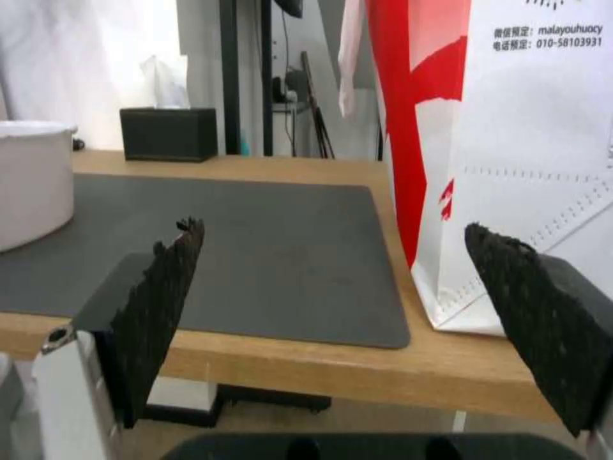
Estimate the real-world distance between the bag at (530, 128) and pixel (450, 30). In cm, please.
7.0
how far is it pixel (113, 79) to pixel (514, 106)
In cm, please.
99.4
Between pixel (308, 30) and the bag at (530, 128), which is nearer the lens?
bag at (530, 128)
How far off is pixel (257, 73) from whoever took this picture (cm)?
143.2
